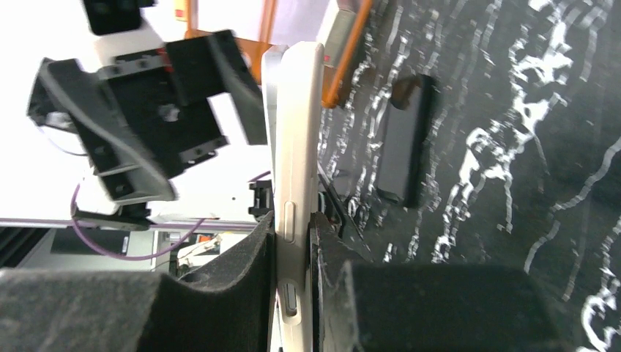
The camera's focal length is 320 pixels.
Report the depth value at the spot at pixel column 382, row 245. Give it in cm. Answer: 41.7
Pick the nearer of the spot at pixel column 261, row 49 and the spot at pixel column 485, row 82. Answer: spot at pixel column 485, row 82
which one is more distant the spot at pixel column 581, row 193 or the spot at pixel column 520, row 202 Answer: spot at pixel column 520, row 202
The spot at pixel column 168, row 228 further away than the spot at pixel column 420, row 178? Answer: Yes.
The spot at pixel column 168, row 228 to the spot at pixel column 520, row 202, how far, in cm? Answer: 61.0
